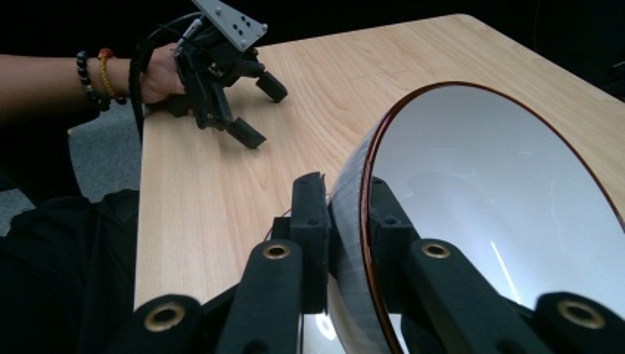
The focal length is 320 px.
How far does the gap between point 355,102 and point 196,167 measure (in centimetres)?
22.0

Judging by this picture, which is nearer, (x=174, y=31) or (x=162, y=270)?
(x=162, y=270)

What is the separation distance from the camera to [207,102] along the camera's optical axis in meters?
0.325

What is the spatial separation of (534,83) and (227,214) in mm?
451

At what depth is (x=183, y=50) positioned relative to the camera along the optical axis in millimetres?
321

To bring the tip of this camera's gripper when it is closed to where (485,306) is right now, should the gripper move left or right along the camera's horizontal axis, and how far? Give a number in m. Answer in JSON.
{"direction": "right", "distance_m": 0.018}

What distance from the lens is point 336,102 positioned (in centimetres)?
43.1

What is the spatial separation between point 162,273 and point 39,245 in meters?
0.167

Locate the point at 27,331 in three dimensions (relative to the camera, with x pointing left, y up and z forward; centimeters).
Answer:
(22.7, -12.3, 25.4)

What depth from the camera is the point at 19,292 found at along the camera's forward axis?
272 mm

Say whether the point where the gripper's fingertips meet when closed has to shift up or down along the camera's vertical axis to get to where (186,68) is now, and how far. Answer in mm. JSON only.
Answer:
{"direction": "up", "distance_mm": 117}

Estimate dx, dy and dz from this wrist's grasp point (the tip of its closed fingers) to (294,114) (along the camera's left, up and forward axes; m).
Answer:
(0.032, 0.087, 0.303)

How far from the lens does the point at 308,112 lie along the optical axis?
416 mm

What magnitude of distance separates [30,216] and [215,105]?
263 millimetres

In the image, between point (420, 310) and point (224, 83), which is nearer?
point (420, 310)

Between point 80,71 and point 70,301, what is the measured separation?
0.257 m

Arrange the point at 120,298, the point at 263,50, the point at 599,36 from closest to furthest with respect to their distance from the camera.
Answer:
1. the point at 120,298
2. the point at 263,50
3. the point at 599,36

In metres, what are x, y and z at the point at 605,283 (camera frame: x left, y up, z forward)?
(-0.092, -0.034, 0.100)

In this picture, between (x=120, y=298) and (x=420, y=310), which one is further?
(x=120, y=298)

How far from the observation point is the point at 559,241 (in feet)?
0.387

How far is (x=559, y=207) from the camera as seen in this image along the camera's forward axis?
4.70 inches

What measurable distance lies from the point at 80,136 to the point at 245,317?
65.35 inches

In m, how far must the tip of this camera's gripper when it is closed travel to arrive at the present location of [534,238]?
0.084

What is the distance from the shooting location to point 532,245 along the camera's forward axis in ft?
0.419

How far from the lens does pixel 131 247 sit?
0.356m

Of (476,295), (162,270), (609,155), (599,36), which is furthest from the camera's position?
(599,36)

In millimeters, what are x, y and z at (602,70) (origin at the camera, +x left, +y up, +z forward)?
(-1223, 450, 1343)
